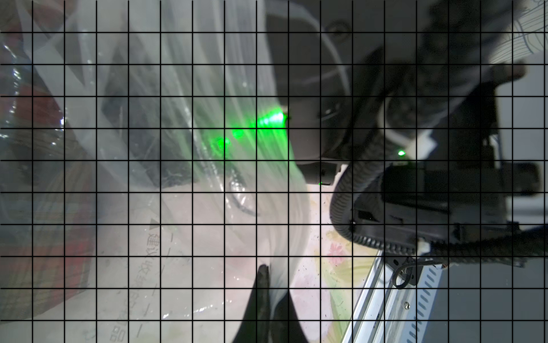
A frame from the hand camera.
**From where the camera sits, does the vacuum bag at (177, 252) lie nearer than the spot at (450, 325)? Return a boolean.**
true

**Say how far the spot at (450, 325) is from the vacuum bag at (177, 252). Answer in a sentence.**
The segment joining the spot at (450, 325) and the vacuum bag at (177, 252) has a length of 44.3 cm.

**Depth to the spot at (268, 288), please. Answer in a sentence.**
As far as I can tell, the spot at (268, 288) is 7.7 cm from the camera.

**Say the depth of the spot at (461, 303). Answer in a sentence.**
From where the picture was taken, the spot at (461, 303) is about 33.1 cm away.

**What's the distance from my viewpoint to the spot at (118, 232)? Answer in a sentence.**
The estimated depth of the spot at (118, 232) from the camera is 20.7 cm.

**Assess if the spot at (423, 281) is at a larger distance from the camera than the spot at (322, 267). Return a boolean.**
true

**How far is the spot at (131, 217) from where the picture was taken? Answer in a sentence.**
Along the camera's viewing axis, the spot at (131, 217) is 21.4 cm out.

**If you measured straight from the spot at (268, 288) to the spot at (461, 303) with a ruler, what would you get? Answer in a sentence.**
The distance of the spot at (268, 288) from the spot at (461, 303) is about 45.2 cm.

